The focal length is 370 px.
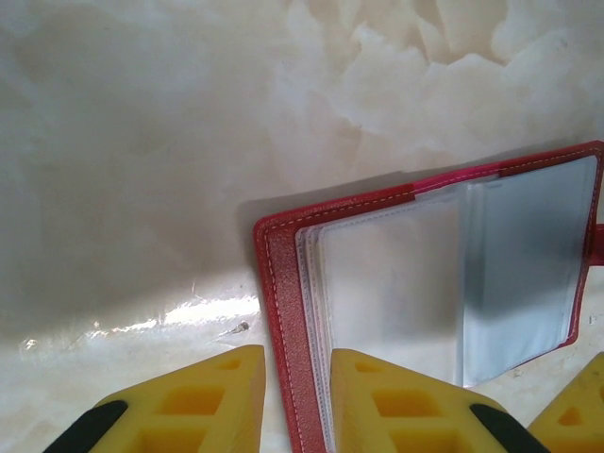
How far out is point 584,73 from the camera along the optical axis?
151mm

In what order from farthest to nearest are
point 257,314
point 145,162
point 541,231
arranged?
point 541,231 → point 257,314 → point 145,162

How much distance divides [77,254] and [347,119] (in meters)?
0.089

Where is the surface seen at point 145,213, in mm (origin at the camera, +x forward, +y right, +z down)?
(104, -42, -4)

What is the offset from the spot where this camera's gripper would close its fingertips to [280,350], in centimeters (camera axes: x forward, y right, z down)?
(3.6, -0.6, 0.8)

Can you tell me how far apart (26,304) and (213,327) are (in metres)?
0.052

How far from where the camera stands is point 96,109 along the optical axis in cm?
9.4

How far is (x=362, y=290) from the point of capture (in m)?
0.138

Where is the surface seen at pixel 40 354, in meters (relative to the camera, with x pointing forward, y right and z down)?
(0.104, -0.072, 0.035)

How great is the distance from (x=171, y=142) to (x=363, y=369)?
7.6 centimetres

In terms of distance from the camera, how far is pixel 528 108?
0.475 feet

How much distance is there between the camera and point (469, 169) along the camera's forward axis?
14.0 centimetres

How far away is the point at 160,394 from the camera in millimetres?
67

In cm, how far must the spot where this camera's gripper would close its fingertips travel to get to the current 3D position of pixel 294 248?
3.9

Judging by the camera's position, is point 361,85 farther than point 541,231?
No

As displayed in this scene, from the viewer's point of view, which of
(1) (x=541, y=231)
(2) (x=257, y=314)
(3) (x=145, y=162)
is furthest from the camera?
(1) (x=541, y=231)

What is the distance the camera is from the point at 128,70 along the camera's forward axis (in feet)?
0.308

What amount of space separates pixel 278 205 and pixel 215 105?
1.39 inches

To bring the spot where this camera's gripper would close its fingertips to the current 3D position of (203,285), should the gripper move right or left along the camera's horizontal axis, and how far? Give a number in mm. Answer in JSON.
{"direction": "left", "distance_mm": 30}

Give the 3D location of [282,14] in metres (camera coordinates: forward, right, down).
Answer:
(0.104, -0.004, -0.061)

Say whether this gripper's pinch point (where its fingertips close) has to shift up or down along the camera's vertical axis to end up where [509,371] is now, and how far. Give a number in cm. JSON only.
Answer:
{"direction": "down", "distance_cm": 3.7}

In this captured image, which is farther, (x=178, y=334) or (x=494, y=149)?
(x=494, y=149)

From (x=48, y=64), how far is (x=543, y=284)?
196 mm

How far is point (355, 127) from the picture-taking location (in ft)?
0.396

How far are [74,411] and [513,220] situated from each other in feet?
0.555

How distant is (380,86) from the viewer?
4.72 inches

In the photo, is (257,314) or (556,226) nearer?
(257,314)
